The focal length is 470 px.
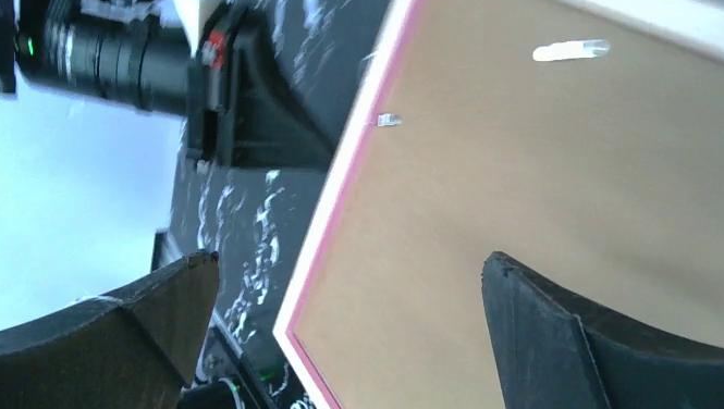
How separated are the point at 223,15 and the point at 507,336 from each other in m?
0.24

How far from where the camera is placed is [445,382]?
0.28m

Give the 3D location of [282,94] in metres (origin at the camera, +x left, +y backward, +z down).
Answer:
(0.054, -0.320, -0.075)

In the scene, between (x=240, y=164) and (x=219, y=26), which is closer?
(x=219, y=26)

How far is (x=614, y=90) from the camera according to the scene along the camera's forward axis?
20.5 cm

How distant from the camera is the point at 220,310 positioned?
55.1cm

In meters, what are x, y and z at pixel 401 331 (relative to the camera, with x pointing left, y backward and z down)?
(-0.026, -0.306, 0.082)

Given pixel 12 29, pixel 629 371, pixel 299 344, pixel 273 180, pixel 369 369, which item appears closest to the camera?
pixel 629 371

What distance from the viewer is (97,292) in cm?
68.6

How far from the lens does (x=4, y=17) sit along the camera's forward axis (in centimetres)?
25.8

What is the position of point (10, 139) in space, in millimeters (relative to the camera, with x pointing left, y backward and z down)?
(397, -535, -73)

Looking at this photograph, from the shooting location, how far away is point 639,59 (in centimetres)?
19.7

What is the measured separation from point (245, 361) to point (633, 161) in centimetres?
43.1

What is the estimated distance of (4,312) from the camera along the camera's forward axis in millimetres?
620

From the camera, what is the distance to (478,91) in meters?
0.26

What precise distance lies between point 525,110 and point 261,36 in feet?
0.56

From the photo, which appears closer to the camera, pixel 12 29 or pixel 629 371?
pixel 629 371

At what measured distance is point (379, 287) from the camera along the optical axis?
0.32 metres

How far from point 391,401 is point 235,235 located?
0.27m

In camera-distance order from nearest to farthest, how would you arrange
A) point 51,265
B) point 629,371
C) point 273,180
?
1. point 629,371
2. point 273,180
3. point 51,265

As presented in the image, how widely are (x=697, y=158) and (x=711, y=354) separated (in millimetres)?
149

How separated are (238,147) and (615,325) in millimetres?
284

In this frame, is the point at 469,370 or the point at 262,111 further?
the point at 262,111
